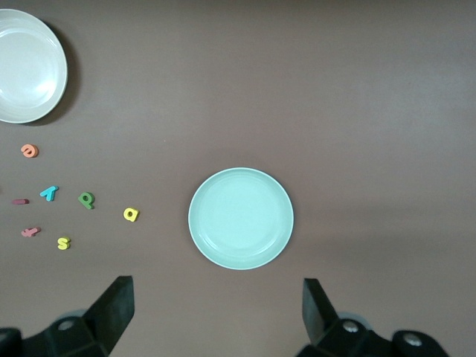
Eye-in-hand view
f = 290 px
To get rid of the olive-green stemmed letter at (86, 200) with a single half-width crop, which side should I cut away, right or left? left
If you cut the photo in half but wanted to keep the yellow rounded letter at (131, 215), which half would you keep, right or left? left
Suppose you trimmed away the right half of the picture. Would most of the cream plate at (29, 67) remain? yes
